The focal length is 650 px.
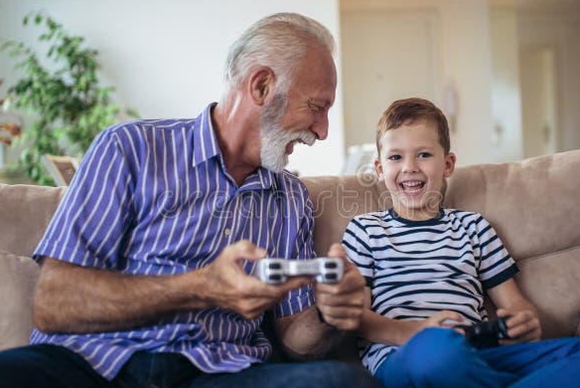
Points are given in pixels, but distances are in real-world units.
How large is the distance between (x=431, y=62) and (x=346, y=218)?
17.5 feet

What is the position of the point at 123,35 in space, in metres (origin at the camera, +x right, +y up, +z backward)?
(-1.38, 1.32, -5.47)

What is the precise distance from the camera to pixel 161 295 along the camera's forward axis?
114 cm

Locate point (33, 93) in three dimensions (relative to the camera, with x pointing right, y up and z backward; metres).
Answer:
(-1.90, 0.75, -4.90)

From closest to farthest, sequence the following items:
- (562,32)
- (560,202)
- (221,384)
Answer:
(221,384)
(560,202)
(562,32)

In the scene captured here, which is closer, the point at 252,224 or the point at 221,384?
the point at 221,384

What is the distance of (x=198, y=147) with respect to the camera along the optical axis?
1.37 m

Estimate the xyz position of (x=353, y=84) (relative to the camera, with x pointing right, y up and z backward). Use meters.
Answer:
(0.64, 1.11, -6.57)

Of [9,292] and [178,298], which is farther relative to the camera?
[9,292]

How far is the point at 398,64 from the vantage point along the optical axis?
6.63 m

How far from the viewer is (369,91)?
6.58 m

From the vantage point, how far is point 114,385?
1.15 metres

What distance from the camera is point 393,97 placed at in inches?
260

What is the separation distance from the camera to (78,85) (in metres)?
4.96

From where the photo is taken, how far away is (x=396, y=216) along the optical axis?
5.41ft

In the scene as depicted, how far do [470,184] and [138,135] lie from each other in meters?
0.87

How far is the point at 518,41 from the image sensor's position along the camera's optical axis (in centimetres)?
546

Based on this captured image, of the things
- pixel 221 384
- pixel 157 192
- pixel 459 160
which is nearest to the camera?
pixel 221 384

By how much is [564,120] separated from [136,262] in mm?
4556

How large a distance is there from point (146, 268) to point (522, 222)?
3.11ft

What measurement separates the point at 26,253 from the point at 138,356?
52 cm

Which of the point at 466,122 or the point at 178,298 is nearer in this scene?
the point at 178,298

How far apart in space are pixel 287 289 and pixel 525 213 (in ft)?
2.82
